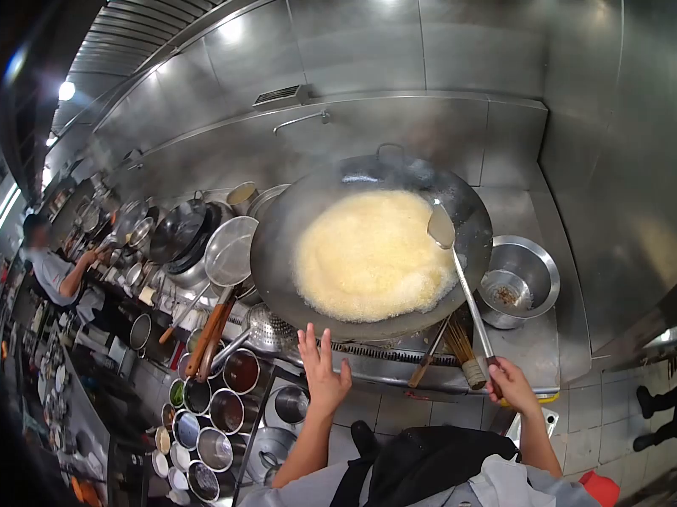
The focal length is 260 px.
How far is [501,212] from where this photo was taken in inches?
38.81

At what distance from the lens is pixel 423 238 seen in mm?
795

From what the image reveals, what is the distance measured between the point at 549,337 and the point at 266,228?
38.66 inches

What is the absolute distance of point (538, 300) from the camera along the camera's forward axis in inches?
26.70

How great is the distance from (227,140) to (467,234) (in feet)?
4.835

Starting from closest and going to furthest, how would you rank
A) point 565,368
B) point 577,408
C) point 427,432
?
point 427,432 < point 565,368 < point 577,408

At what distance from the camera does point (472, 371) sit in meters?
0.602

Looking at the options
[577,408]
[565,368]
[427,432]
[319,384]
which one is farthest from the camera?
[577,408]

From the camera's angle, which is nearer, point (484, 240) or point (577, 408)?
point (484, 240)

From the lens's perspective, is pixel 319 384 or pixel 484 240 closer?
pixel 319 384

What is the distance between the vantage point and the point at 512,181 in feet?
3.243

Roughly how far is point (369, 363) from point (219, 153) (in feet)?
5.142

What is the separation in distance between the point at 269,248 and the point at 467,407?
107.5cm

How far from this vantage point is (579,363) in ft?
1.442

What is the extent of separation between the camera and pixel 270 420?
1126mm

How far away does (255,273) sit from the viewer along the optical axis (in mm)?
712

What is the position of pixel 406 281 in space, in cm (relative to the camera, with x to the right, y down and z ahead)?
(19.1, 8.0, 71.4)

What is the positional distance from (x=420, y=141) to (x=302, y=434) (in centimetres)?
90.2

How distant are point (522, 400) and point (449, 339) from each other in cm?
40.0

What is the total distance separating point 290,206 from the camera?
0.789 m

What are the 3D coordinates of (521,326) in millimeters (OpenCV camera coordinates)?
(579, 243, 668)

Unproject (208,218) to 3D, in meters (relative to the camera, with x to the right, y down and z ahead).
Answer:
(-0.696, -0.178, 1.259)
